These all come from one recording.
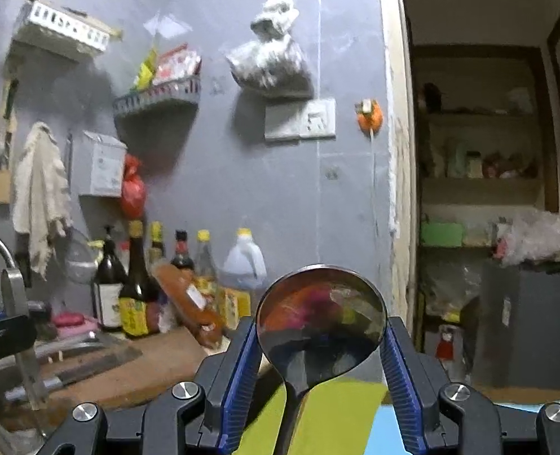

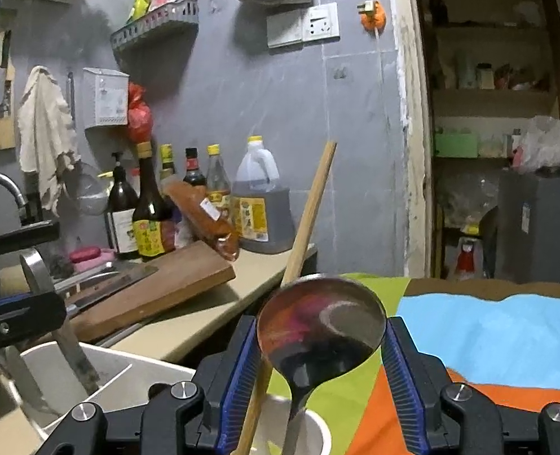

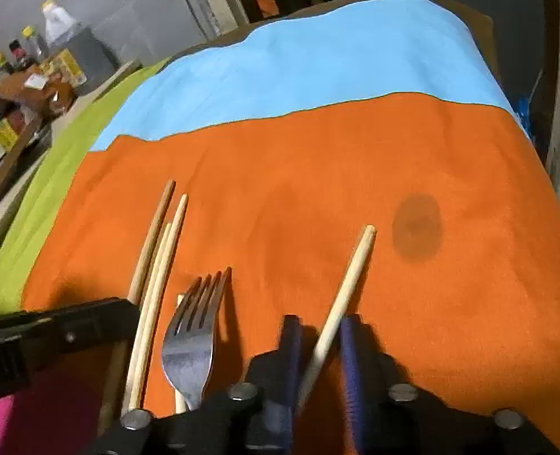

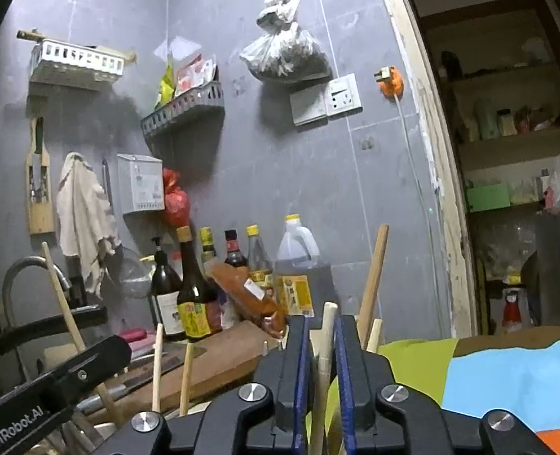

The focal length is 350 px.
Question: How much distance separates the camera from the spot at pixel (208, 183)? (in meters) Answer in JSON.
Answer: {"result_m": 0.984}

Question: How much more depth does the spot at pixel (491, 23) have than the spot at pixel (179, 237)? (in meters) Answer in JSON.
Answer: {"result_m": 0.729}

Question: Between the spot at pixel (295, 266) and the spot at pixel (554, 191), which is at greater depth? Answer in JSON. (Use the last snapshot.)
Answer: {"result": "spot at pixel (554, 191)"}

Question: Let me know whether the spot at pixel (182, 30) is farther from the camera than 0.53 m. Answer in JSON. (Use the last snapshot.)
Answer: {"result": true}

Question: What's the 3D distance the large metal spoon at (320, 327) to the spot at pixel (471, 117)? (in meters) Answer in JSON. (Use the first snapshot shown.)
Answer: {"result_m": 2.071}

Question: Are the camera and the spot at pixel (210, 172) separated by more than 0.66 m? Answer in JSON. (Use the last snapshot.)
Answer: {"result": true}

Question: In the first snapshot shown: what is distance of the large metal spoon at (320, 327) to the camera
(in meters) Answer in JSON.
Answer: {"result_m": 0.109}

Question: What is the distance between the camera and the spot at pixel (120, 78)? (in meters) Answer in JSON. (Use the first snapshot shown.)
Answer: {"result_m": 0.903}

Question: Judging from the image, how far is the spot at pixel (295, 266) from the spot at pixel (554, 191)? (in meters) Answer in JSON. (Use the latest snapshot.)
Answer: {"result_m": 0.924}

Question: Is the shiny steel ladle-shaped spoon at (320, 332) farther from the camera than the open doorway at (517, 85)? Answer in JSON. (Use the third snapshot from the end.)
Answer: {"result": false}

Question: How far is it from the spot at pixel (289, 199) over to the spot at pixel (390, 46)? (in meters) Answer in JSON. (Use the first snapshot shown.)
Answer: {"result_m": 0.432}

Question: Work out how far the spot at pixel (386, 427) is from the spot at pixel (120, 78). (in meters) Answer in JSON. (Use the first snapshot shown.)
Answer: {"result_m": 1.074}

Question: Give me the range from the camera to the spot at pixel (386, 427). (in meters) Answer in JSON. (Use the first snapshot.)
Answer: {"result_m": 0.363}

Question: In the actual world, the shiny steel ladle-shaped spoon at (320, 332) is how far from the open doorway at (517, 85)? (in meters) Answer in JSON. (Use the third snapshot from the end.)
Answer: {"result_m": 2.035}

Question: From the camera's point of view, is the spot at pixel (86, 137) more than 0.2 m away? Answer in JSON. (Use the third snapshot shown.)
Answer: {"result": true}

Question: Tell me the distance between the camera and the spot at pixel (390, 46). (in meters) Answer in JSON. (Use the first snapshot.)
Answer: {"result_m": 0.696}

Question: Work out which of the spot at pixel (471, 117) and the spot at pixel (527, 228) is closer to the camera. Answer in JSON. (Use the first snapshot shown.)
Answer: {"result": "spot at pixel (527, 228)"}

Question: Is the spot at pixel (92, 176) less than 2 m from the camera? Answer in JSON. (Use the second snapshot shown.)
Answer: {"result": true}

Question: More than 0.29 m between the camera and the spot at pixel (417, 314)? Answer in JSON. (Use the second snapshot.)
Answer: {"result": true}

